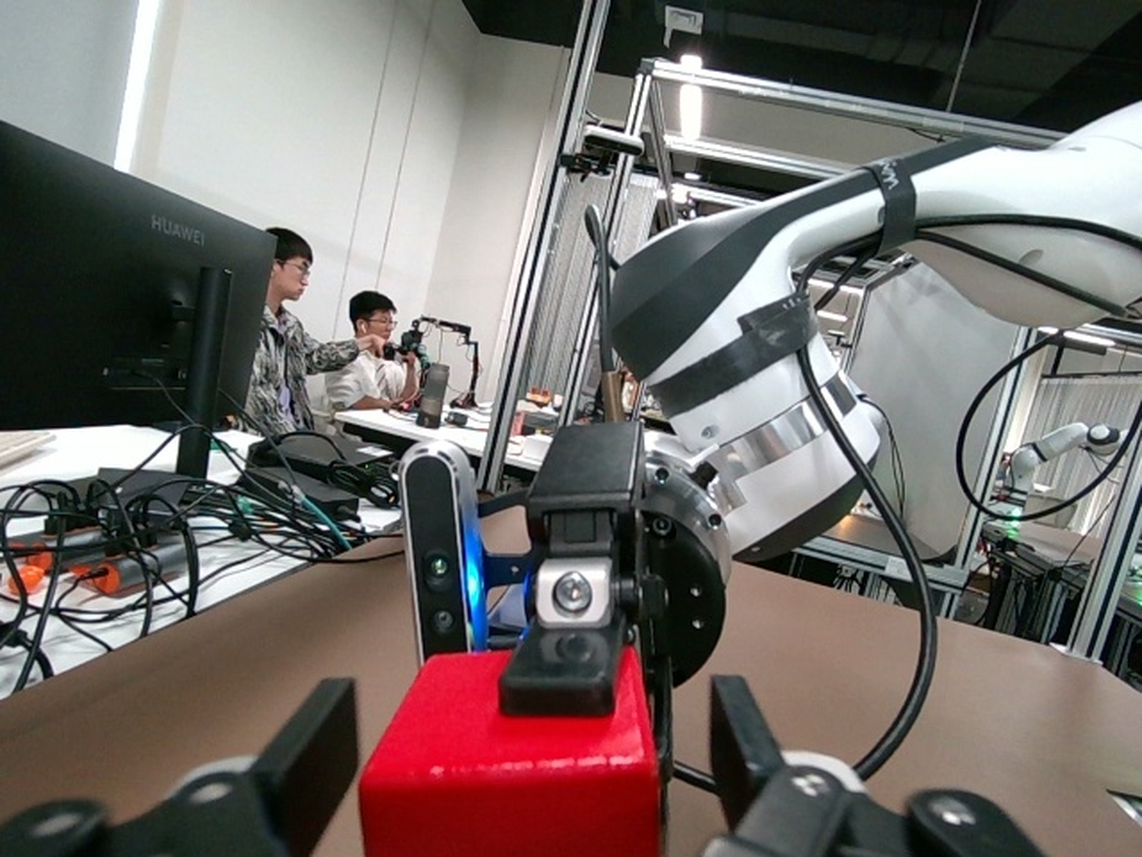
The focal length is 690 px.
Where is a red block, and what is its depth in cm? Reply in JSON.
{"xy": [470, 781], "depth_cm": 12.3}
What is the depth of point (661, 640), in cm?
26.4
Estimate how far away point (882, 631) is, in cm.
115.0
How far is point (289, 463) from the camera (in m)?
1.138
